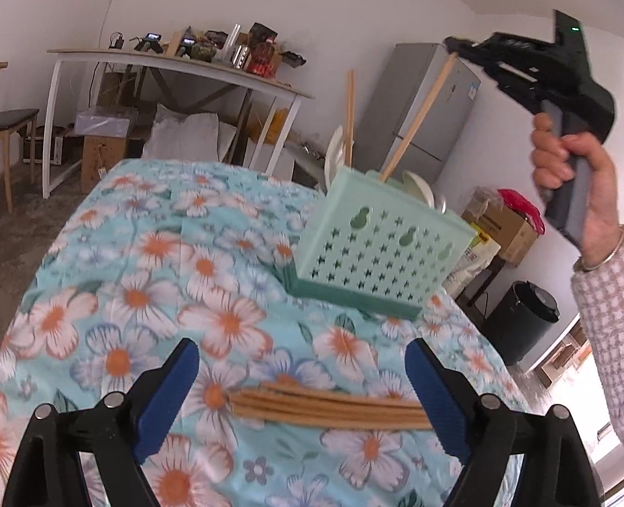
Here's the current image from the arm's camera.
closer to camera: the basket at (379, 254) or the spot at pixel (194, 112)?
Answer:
The basket at (379, 254) is nearer the lens.
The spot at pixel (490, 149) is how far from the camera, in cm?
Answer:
The depth is 178.2 centimeters.
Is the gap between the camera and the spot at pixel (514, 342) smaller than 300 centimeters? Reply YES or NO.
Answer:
YES
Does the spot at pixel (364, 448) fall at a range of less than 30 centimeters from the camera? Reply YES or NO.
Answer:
YES
